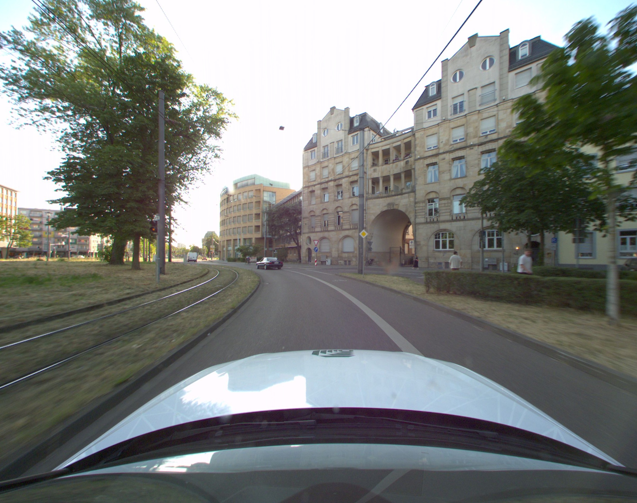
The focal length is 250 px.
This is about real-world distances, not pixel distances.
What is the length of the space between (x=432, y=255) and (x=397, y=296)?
23.9 meters

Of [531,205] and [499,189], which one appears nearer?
[531,205]

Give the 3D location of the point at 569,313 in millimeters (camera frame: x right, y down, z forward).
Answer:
(5568, 1348, 5356)

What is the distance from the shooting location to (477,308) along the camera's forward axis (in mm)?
6009

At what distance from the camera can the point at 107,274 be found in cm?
1527

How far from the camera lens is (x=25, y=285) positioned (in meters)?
9.66

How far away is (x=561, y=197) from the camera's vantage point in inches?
439

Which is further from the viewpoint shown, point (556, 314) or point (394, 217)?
point (394, 217)

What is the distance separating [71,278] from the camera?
12.5 m

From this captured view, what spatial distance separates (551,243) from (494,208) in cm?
1250

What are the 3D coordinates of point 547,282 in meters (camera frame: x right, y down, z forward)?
(5.85, 0.78, 6.20)

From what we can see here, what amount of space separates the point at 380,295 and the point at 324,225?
34.1 m

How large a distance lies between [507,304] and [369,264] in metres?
30.2

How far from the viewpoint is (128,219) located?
15536 mm

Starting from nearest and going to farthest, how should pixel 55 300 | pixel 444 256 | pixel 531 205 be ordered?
pixel 55 300, pixel 531 205, pixel 444 256

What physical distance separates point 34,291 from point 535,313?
14528 mm

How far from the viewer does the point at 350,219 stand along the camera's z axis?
38627 mm

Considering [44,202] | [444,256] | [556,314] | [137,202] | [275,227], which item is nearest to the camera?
[556,314]

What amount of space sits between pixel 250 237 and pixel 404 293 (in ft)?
235

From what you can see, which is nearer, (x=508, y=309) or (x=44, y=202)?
(x=508, y=309)

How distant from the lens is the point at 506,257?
24.9 meters

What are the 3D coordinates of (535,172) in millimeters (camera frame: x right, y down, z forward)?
(4869, -1748, 5473)

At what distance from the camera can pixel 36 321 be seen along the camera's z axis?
5.69m
